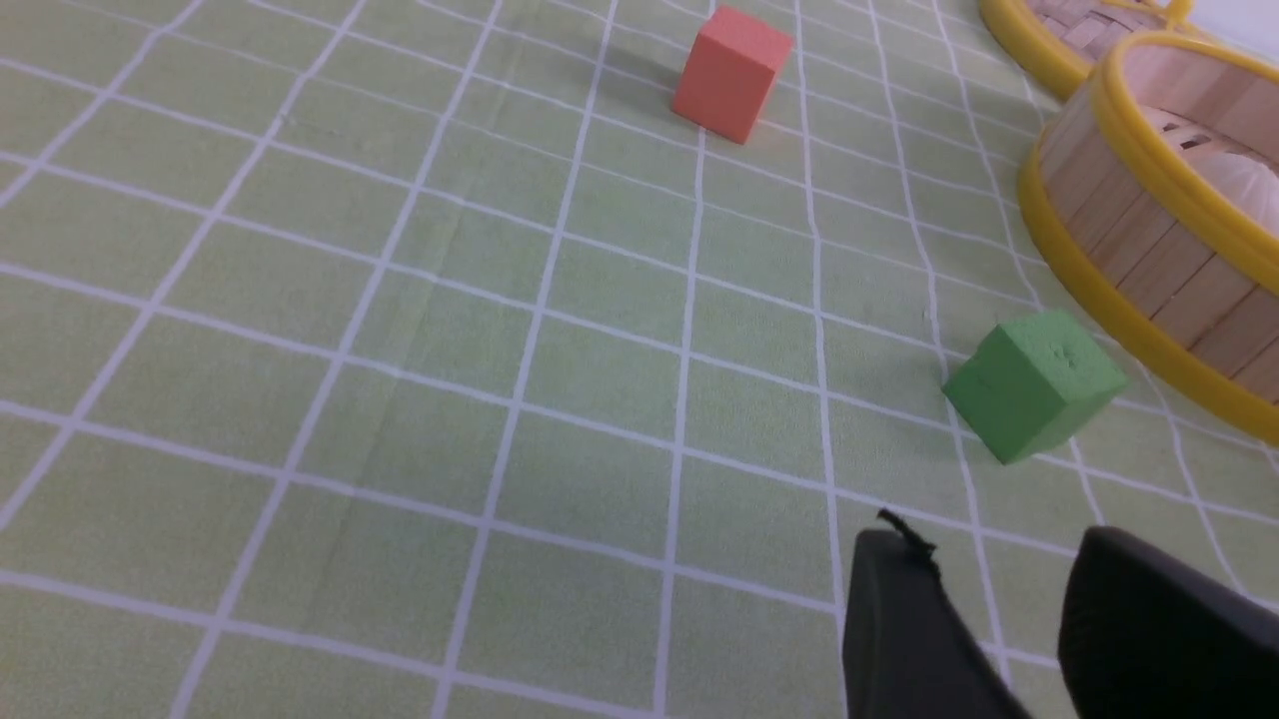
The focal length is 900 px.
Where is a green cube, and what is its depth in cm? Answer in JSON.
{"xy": [1035, 384], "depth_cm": 28.4}
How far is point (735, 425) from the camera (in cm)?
27.3
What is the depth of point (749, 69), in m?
0.360
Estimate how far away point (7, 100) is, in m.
0.267
